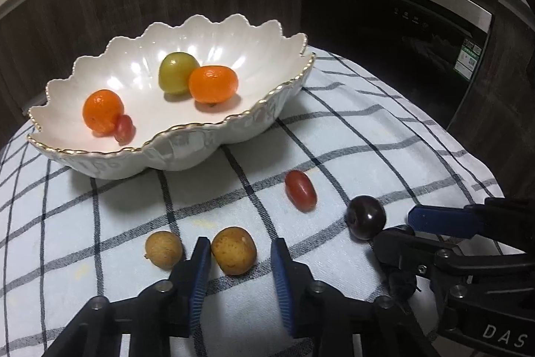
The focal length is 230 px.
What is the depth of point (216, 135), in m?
0.120
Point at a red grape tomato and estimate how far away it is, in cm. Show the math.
Pixel: (300, 191)
Edge pixels: (289, 171), (311, 211)
Apparent span = √((311 - 289)² + (211 - 171)²) = 46 px
Actual span ≈ 3.1 cm
Depth = focal length · actual span / apparent span = 230 · 3.1 / 46 = 15.5 cm
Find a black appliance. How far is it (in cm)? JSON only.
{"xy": [390, 27], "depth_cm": 35.5}
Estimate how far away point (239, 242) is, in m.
0.114
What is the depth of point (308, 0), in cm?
52.7
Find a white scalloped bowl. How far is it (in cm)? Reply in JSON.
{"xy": [243, 131], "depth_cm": 13.6}
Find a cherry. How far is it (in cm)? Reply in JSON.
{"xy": [365, 216], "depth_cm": 12.0}
